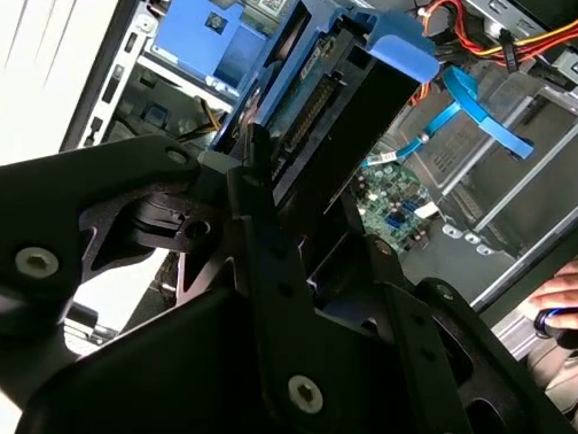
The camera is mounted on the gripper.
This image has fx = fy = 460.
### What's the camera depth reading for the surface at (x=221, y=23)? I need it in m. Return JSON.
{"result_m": 0.255}

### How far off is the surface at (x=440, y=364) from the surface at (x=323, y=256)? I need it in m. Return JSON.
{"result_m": 0.051}

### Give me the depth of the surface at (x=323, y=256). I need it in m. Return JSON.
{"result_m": 0.134}

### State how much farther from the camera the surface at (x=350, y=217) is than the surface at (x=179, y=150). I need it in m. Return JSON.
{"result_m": 0.026}

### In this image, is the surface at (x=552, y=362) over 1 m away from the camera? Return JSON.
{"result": false}

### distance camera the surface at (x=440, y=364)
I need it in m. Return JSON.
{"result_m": 0.090}

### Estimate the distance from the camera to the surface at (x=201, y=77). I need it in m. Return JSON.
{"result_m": 0.276}

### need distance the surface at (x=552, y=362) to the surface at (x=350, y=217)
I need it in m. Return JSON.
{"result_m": 0.876}

